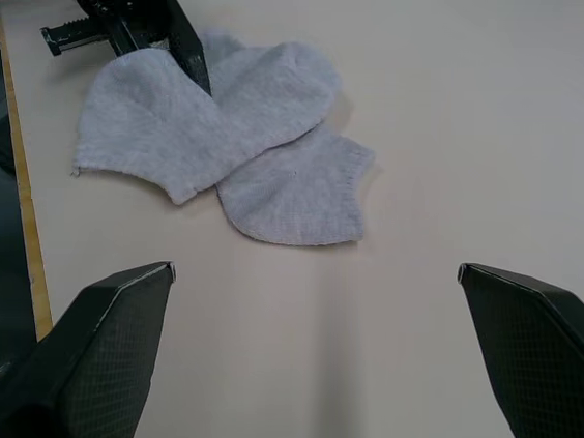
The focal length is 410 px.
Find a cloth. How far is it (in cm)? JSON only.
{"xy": [286, 173], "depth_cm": 22.1}
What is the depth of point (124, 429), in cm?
7.1
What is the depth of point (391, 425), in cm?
14.7
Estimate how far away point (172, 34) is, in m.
0.250
